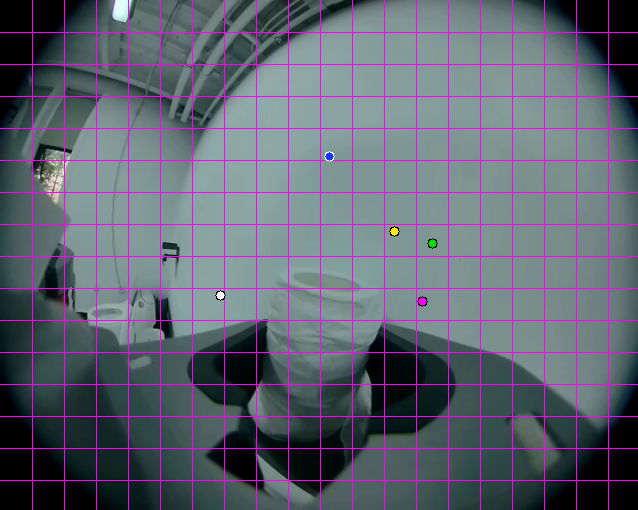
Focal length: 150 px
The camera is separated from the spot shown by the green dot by 0.10 m.
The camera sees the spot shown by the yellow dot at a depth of 0.11 m.
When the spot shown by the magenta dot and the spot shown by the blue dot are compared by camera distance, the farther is the spot shown by the blue dot.
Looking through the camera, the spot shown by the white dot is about 0.27 m away.
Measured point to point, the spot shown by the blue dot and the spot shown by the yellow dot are 0.12 m apart.
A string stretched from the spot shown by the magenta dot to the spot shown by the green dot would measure 0.04 m.
